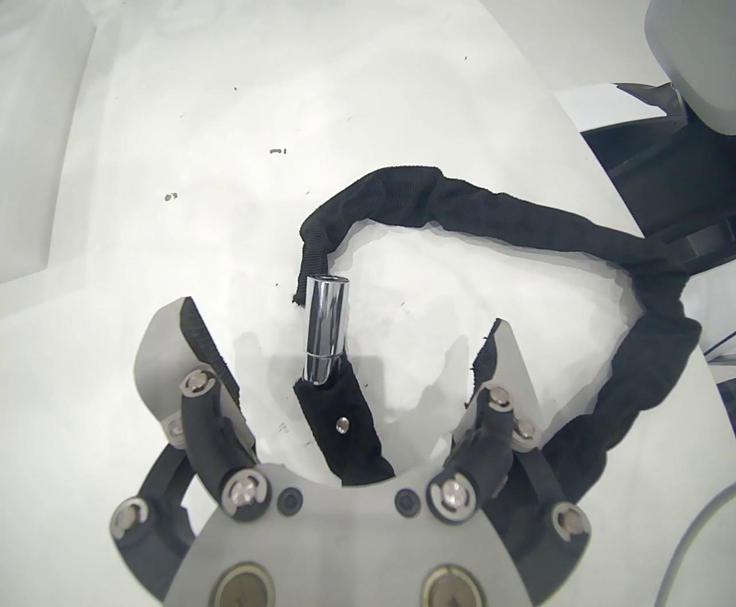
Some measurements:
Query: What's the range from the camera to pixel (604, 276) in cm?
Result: about 15.4 centimeters
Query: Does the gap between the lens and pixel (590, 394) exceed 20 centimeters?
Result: nope
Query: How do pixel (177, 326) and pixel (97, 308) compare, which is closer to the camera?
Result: pixel (177, 326)
